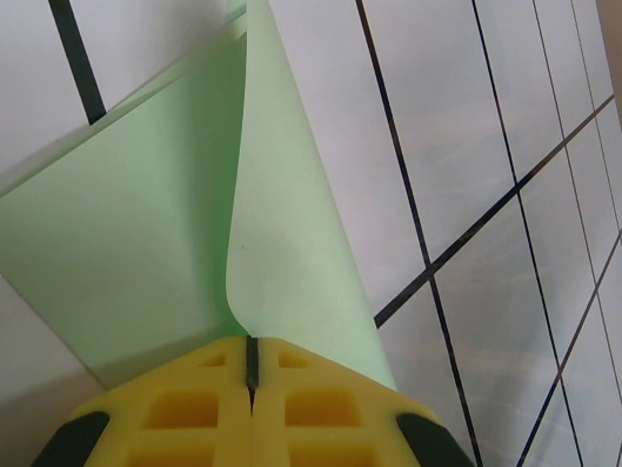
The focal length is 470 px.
Taken left-right from the claw, the paper at (189, 204) is located 1.3 centimetres left.
The axial distance from the jaws to the paper at (189, 204) is 1.7 centimetres.
Going by the hand-eye camera, the hand must shift toward the paper at (189, 204) up.
